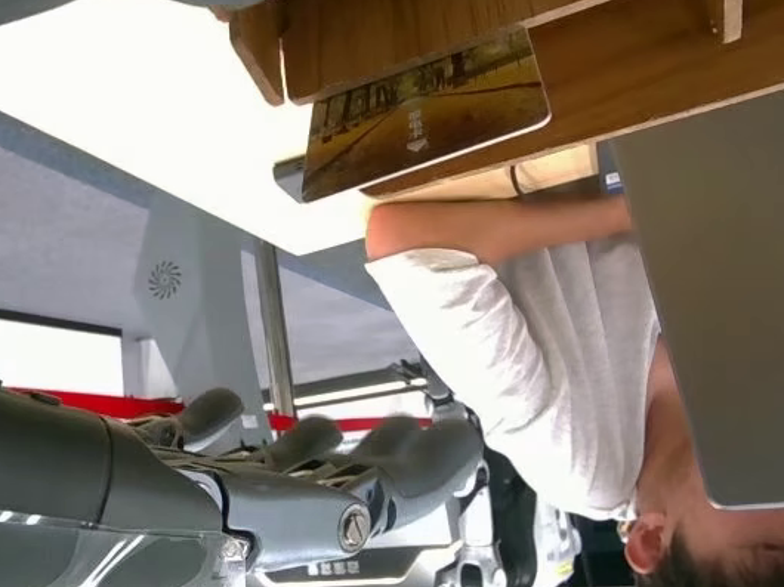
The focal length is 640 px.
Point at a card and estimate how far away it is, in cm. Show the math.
Location: (423, 107)
Edge pixels: (306, 157), (539, 74)
Apparent size = sqrt((539 - 306)^2 + (157 - 74)^2) = 247 px
Physical size ≈ 4.9 cm
Depth = focal length * physical size / apparent size = 640 * 4.9 / 247 = 12.7 cm
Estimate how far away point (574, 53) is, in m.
0.150
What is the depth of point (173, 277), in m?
1.355
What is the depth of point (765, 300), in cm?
23.1
